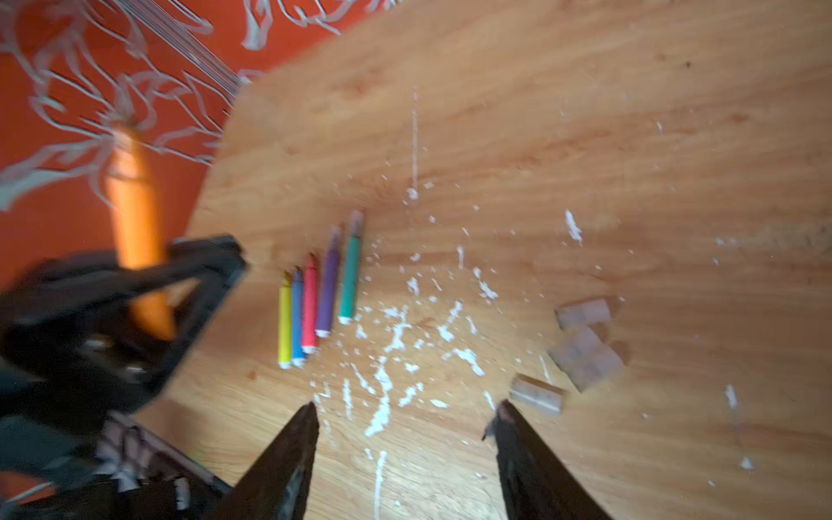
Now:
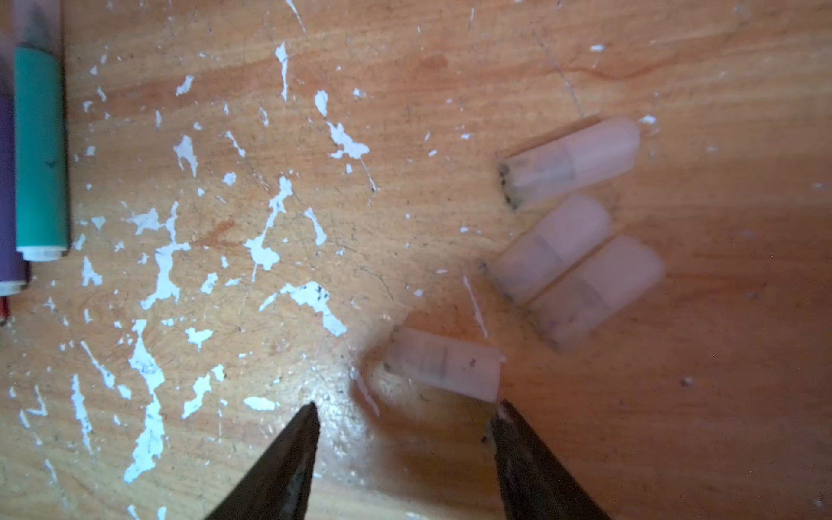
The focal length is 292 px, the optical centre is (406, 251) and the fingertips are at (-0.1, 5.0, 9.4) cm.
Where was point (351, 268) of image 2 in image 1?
[487, 345]
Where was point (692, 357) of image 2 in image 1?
[646, 405]
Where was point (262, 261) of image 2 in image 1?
[445, 337]
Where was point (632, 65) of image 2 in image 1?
[613, 276]
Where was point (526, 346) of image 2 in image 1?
[570, 391]
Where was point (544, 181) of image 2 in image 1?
[573, 320]
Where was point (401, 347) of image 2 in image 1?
[515, 385]
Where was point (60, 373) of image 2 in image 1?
[339, 377]
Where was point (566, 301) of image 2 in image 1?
[586, 372]
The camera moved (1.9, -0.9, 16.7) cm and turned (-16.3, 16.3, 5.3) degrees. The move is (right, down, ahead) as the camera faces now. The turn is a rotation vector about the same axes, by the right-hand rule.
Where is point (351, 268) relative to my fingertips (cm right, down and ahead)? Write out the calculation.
Same point in image 1: (487, 345)
Lens distortion: small
With the camera's turn undone = (487, 345) rotated by (16.3, -16.3, -5.3) degrees = (404, 253)
Disparity in x = 404 - 351 = 53 px
Pixels from centre = 404 - 406 = -2 px
Depth = (focal length * move right - pixels from centre * move ahead) / disparity = (292 * 1.9 - (-2) * 16.7) / 53 = (554.8 - (-33.4)) / 53 = 588.2 / 53 = 11.1 cm
Right of the camera = (x - centre x) * depth / focal length = (351 - 406) * 11.1 / 292 = -2.1 cm
Down from the camera = (y - centre y) * depth / focal length = (268 - 251) * 11.1 / 292 = 0.6 cm
Offset = (right, down, depth) - fingertips = (-2.1, 0.6, 11.1) - (-0.1, 5.0, 9.4) = (-2.0, -4.4, 1.7) cm
Would the fingertips close on that exact spot? no
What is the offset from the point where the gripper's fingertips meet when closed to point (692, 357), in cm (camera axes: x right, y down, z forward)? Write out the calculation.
Same point in image 1: (646, 405)
Lens distortion: small
With the camera's turn undone = (646, 405) rotated by (16.3, -16.3, -5.3) degrees = (524, 281)
Disparity in x = 524 - 692 = -168 px
Pixels from centre = 524 - 406 = 118 px
Depth = (focal length * move right - pixels from centre * move ahead) / disparity = (292 * 1.9 - 118 * 16.7) / (-168) = (554.8 - 1970.6) / (-168) = -1415.8 / (-168) = 8.4 cm
Right of the camera ≈ 8.3 cm
Down from the camera ≈ 2.9 cm
Offset = (right, down, depth) - fingertips = (8.3, 2.9, 8.4) - (-0.1, 5.0, 9.4) = (8.4, -2.1, -1.0) cm
Would the fingertips close on that exact spot? no
